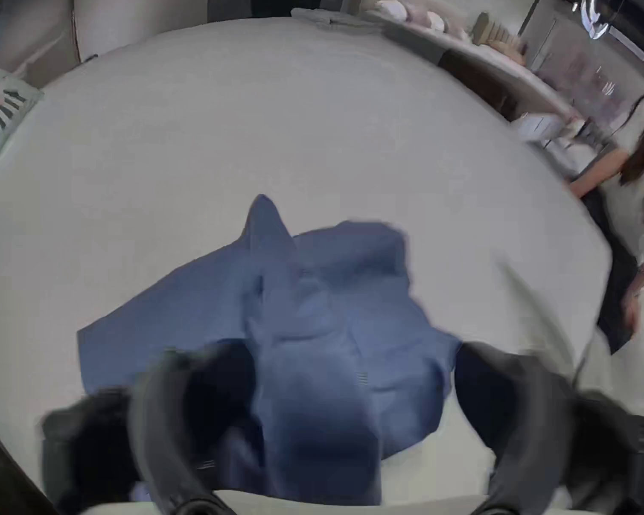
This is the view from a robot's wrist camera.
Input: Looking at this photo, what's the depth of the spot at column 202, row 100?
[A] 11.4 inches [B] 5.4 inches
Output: [A]
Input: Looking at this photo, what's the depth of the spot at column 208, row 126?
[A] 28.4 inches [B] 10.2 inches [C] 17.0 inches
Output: [B]
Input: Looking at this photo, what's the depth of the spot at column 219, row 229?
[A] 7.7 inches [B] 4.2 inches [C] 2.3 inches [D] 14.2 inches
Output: [A]
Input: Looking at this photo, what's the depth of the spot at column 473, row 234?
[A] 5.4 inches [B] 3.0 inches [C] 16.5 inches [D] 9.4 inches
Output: [D]
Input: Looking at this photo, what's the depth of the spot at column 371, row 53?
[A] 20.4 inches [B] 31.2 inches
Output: [A]
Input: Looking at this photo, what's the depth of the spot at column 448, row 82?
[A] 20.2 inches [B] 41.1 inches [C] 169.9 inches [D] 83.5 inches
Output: [A]
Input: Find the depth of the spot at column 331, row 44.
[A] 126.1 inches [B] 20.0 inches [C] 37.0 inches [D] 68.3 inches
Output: [B]
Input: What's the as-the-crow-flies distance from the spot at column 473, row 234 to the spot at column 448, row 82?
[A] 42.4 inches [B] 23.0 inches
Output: [B]
